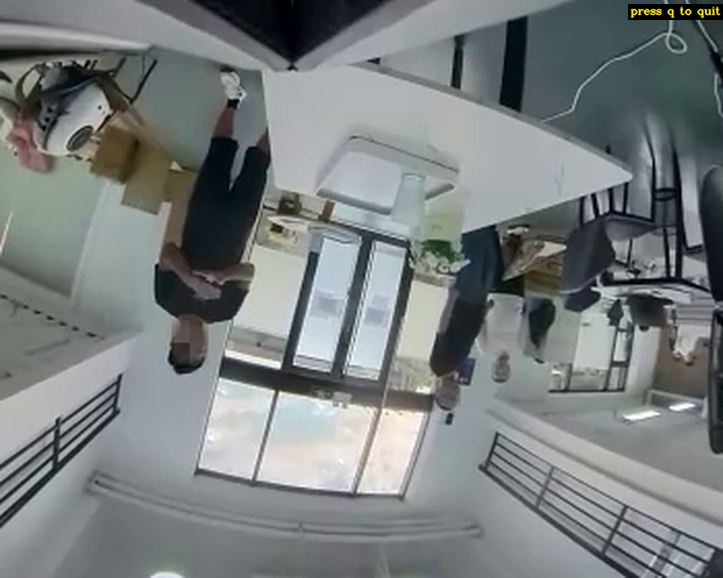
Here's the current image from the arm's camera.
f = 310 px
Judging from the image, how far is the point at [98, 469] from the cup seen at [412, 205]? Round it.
Roughly 5.9 metres in a straight line.
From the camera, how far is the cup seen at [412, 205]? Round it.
It's about 0.7 metres away.
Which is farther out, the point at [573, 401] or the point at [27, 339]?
The point at [573, 401], it's more distant.
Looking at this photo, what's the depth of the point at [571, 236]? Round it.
Estimated at 1.8 metres.
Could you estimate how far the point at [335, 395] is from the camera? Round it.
Looks like 4.9 metres.
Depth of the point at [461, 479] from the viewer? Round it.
The camera is 5.4 metres from the point at [461, 479].
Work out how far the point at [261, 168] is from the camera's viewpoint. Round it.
Approximately 1.6 metres.
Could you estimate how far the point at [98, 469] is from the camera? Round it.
I'd say 3.6 metres.
